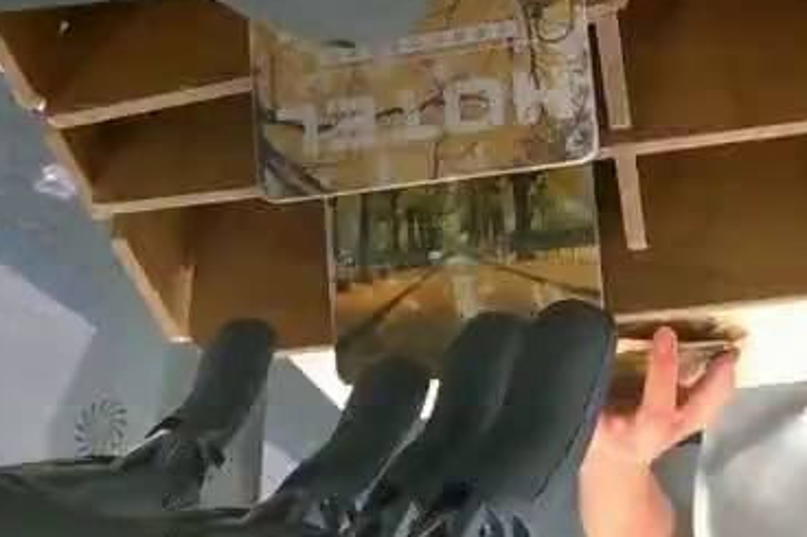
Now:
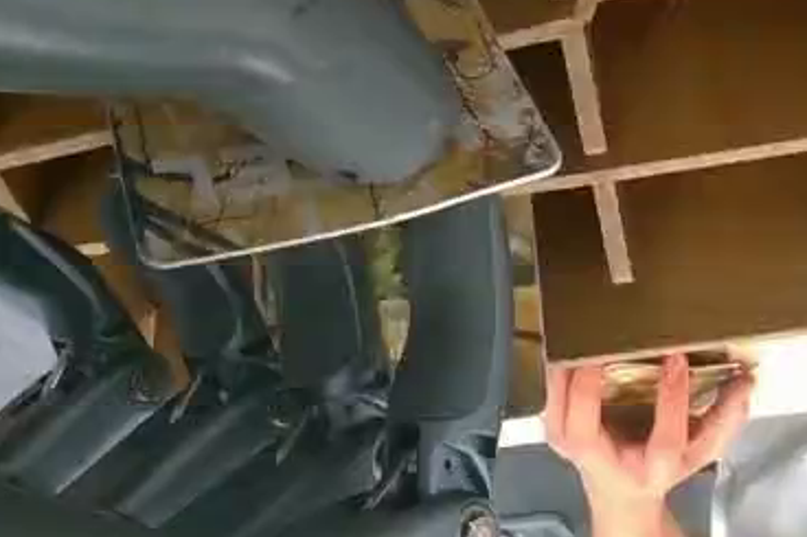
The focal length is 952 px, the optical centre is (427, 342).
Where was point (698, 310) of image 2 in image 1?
[705, 275]
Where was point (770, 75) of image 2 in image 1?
[782, 62]
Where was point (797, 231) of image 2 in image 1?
[798, 208]
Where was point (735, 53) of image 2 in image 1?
[750, 41]
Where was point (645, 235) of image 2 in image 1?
[659, 208]
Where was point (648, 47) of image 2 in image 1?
[670, 32]
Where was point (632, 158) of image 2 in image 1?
[653, 135]
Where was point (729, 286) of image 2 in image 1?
[735, 254]
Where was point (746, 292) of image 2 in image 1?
[751, 261]
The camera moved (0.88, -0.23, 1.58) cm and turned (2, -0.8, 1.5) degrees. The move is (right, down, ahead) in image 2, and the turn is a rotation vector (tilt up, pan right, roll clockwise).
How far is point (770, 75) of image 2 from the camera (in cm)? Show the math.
In image 1: (782, 62)
Lens distortion: small
Corrected for the turn = (782, 62) rotated by (-2, 0.8, -1.5) degrees = (787, 87)
Disparity in x = 787 - 770 = 17 px
Pixels from centre = 787 - 427 = 360 px
Depth = (focal length × move right - pixels from centre × move ahead) / disparity = (952 × 0.88 - 360 × 1.58) / 17 = (837.76 - 568.8) / 17 = 268.96 / 17 = 15.8 cm
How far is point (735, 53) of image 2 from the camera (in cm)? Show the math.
In image 1: (750, 41)
Lens distortion: small
Corrected for the turn = (750, 41) rotated by (-2, 0.8, -1.5) degrees = (754, 67)
Disparity in x = 754 - 735 = 19 px
Pixels from centre = 754 - 427 = 327 px
Depth = (focal length × move right - pixels from centre × move ahead) / disparity = (952 × 0.88 - 327 × 1.58) / 19 = (837.76 - 516.66) / 19 = 321.1 / 19 = 16.9 cm
